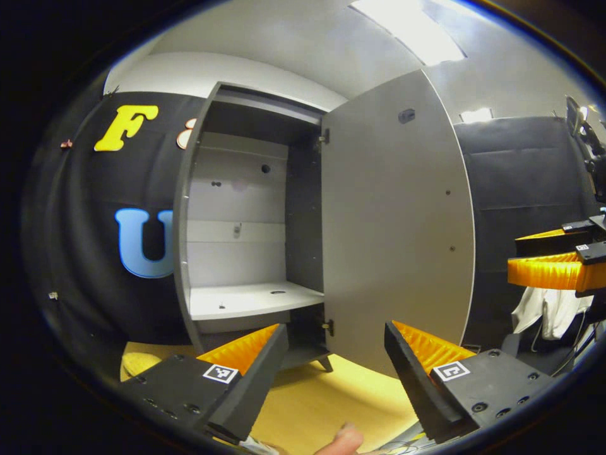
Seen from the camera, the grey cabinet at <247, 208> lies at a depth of 716 millimeters.
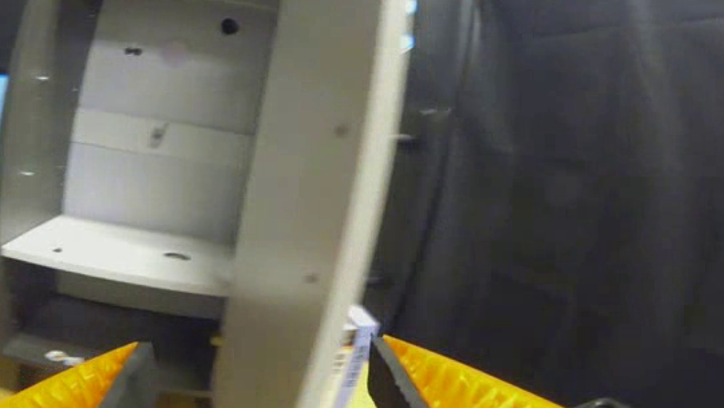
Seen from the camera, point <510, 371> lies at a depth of 925 millimeters.
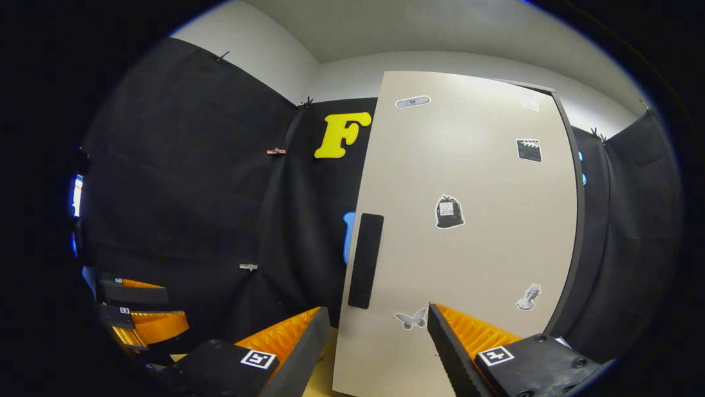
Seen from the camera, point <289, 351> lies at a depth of 76 millimeters.
